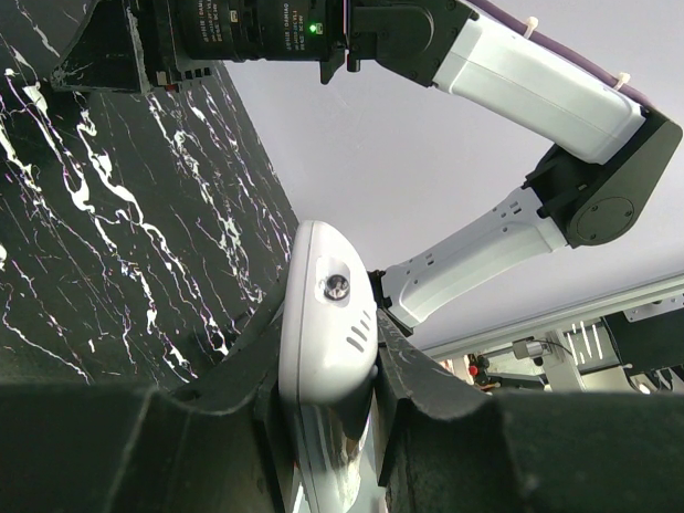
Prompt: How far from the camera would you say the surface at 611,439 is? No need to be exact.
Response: Approximately 31mm.

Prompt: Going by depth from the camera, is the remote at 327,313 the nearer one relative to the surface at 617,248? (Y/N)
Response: Y.

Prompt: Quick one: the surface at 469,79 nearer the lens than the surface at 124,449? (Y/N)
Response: N.

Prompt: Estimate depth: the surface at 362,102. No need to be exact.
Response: Approximately 736mm.

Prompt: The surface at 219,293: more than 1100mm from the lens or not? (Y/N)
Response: N.

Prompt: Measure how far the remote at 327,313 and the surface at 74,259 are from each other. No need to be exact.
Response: Approximately 269mm.

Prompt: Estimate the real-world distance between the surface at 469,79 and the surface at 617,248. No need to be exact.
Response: Approximately 634mm.

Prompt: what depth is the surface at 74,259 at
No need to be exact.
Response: Approximately 286mm.

